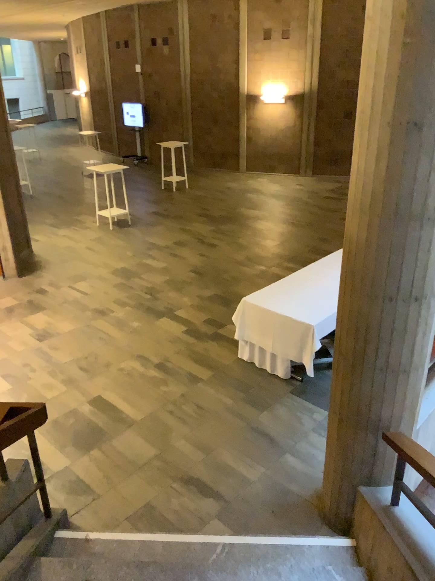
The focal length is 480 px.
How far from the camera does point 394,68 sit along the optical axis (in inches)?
82.8

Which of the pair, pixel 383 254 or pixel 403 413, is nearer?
pixel 383 254

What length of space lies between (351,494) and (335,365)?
2.95ft

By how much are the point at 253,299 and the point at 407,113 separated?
303cm

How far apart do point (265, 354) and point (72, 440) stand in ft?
6.61

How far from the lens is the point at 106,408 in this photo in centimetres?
452

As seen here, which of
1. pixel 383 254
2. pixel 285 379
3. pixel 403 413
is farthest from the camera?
pixel 285 379

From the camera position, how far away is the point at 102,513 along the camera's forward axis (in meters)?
3.39

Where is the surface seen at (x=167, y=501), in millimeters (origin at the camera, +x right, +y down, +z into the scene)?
(-355, 1577, 3518)

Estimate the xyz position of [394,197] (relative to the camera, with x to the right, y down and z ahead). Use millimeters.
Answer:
(837, -408, 2281)

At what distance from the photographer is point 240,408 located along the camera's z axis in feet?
14.8

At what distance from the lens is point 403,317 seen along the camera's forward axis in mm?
2496

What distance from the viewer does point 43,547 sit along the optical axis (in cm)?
292

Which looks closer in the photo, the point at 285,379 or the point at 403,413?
the point at 403,413

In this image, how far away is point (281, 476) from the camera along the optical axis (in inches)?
147

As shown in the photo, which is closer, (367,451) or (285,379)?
(367,451)

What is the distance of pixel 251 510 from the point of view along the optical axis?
3.43m

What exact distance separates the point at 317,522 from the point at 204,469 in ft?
3.13

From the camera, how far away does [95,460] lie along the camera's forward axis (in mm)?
3887

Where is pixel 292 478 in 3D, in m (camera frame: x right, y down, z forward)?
(0.58, 1.49, 3.71)

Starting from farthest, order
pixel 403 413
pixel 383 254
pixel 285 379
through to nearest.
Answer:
pixel 285 379
pixel 403 413
pixel 383 254

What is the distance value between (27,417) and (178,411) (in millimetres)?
1831

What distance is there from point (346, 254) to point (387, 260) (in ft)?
0.73
